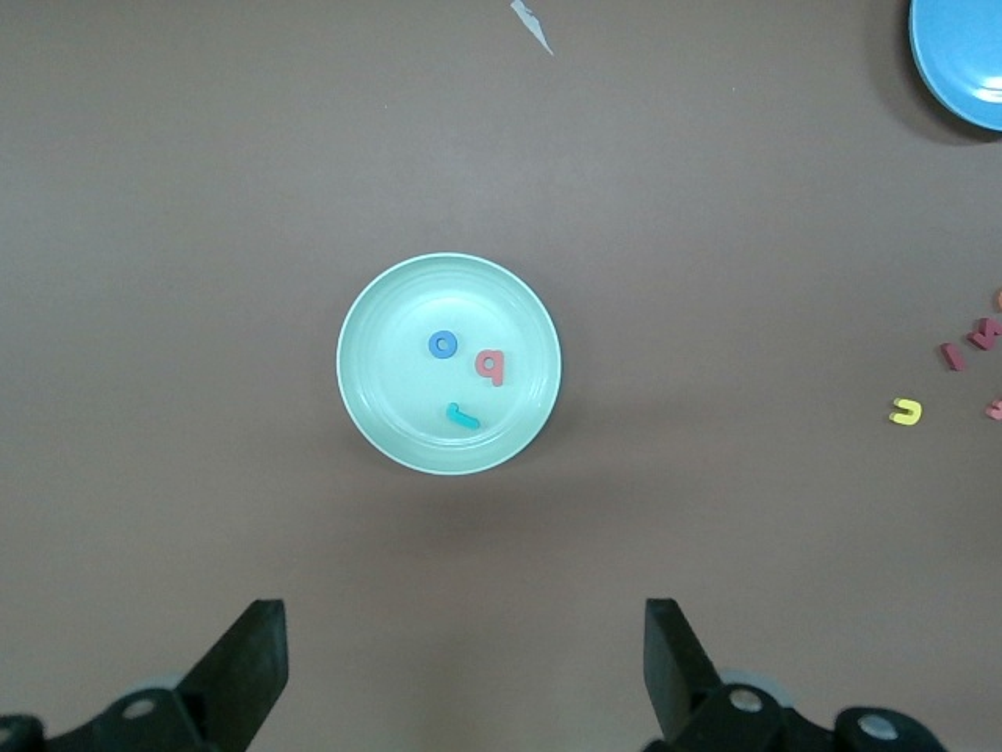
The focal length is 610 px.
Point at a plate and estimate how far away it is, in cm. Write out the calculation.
Pixel: (446, 343)
Edges: (337, 364), (561, 364)
Span in the image = 561 - 337 = 224 px
Real span ≈ 19.7 cm
Depth = focal length × real span / span in the image = 610 × 19.7 / 224 = 53.6 cm
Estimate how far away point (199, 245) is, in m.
0.538
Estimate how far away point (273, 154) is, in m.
0.526
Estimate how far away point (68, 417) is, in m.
0.563
